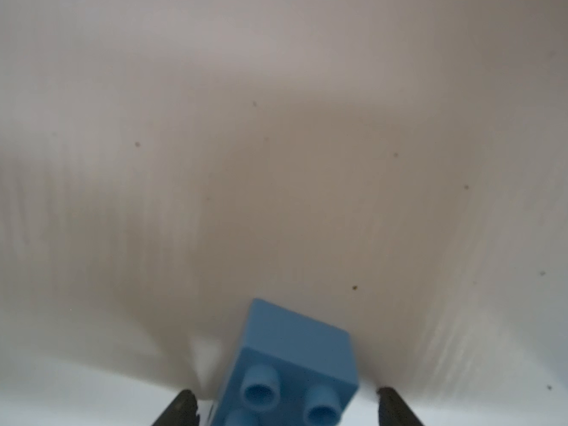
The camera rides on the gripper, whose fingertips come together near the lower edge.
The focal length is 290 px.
Q1. What is the light-blue studded plastic brick seen at x=292, y=383's position relative to the fingertips, in the tool frame?
[1] right: 0 in, up: 1 in, back: 0 in
[2] right: 0 in, down: 1 in, back: 0 in
A1. [1] right: 0 in, up: 1 in, back: 0 in

